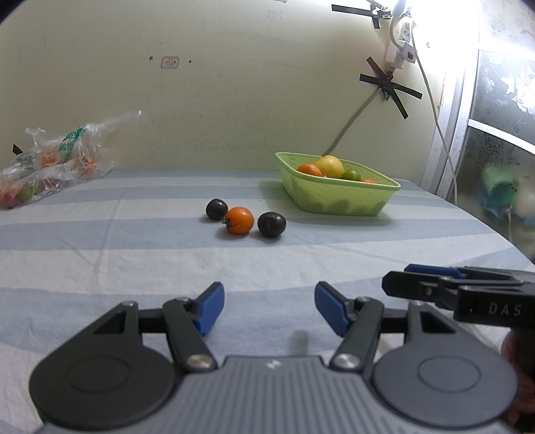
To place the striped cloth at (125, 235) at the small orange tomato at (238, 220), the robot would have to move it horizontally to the right in the image.
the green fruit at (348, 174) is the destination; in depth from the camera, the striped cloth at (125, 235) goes farther
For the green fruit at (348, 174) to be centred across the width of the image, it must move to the left.
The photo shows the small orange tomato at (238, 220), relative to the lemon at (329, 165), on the left.
